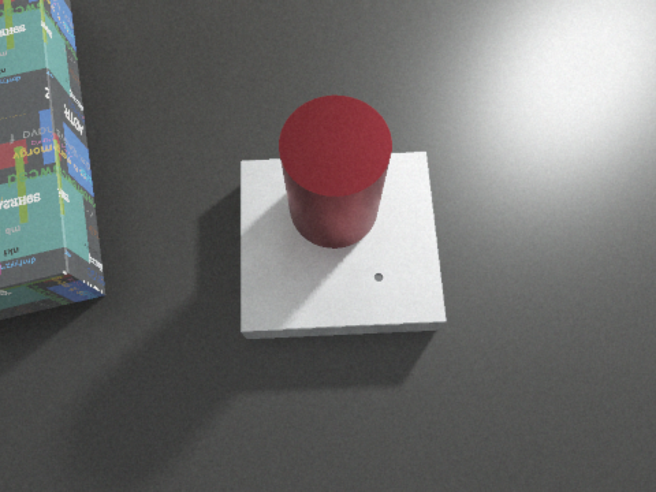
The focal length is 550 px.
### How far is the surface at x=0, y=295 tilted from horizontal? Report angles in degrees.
About 88°.

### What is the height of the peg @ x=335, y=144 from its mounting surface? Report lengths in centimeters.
About 7 cm.

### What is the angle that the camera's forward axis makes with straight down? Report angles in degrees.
About 18°.

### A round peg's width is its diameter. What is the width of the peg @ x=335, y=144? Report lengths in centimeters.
About 5 cm.

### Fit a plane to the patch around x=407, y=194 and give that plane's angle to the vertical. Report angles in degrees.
About 90°.

